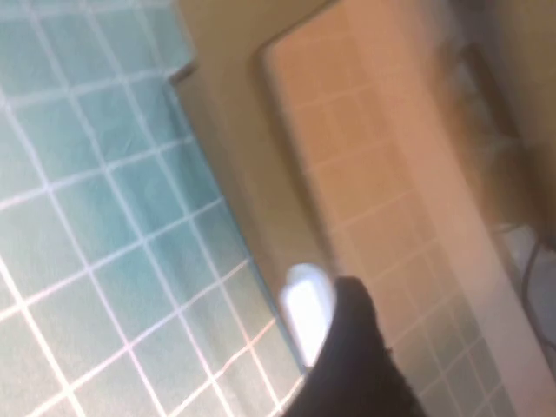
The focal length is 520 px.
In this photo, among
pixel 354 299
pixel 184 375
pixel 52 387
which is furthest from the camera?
pixel 184 375

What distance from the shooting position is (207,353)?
34.6cm

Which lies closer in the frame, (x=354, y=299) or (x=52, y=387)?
(x=354, y=299)

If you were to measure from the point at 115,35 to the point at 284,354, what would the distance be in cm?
26.1

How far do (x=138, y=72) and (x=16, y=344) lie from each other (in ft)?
0.66

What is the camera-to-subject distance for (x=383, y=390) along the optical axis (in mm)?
64

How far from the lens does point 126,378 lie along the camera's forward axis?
0.987 ft

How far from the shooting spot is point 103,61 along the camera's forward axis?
0.35 m

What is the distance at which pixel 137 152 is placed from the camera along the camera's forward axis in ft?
1.16

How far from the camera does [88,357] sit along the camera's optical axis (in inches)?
11.36

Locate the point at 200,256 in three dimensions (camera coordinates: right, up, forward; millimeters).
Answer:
(-49, -30, 366)

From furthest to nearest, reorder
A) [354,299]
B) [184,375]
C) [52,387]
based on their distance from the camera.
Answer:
[184,375] > [52,387] > [354,299]

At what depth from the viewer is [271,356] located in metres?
0.39

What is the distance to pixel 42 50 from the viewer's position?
1.054 ft

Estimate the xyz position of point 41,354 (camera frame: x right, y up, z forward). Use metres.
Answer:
(-0.118, -0.072, 0.272)

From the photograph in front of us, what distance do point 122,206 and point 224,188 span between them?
0.241ft

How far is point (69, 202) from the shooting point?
0.31m

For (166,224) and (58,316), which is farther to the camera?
(166,224)

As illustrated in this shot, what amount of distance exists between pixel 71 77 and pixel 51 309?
0.477 ft

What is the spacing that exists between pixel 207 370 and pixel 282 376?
70 mm

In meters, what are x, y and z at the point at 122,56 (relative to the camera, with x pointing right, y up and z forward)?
(-0.103, 0.109, 0.366)

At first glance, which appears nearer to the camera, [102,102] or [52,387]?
[52,387]

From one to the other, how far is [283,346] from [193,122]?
17.9 centimetres
